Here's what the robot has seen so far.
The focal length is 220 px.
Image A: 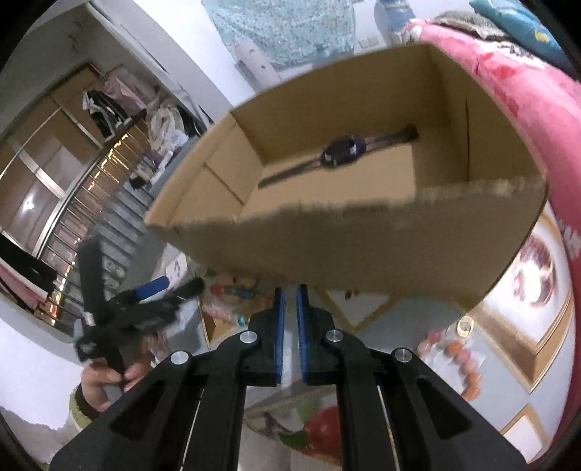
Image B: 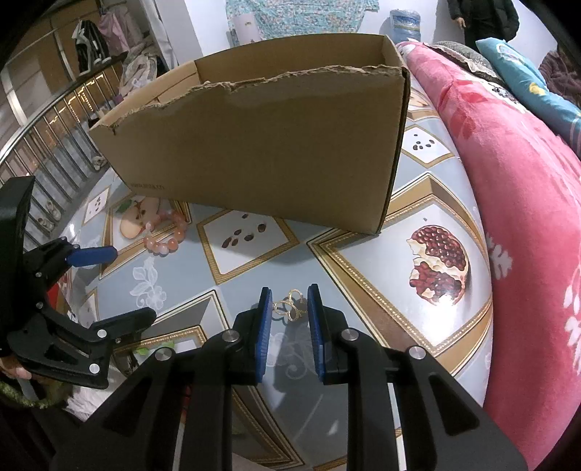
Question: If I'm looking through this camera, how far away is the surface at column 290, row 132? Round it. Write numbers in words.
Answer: Ten centimetres.

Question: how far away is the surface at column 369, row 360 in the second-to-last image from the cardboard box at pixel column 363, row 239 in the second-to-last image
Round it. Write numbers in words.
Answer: Five centimetres.

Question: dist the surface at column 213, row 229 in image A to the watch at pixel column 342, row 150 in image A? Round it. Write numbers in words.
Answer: Eighteen centimetres.

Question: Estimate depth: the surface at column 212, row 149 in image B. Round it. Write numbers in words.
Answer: Thirteen centimetres.

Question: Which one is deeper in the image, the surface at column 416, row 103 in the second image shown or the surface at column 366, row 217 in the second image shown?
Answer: The surface at column 416, row 103 in the second image shown.

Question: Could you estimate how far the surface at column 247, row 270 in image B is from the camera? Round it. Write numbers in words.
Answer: Sixteen centimetres.

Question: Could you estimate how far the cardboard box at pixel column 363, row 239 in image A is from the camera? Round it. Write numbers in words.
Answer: Nine centimetres.

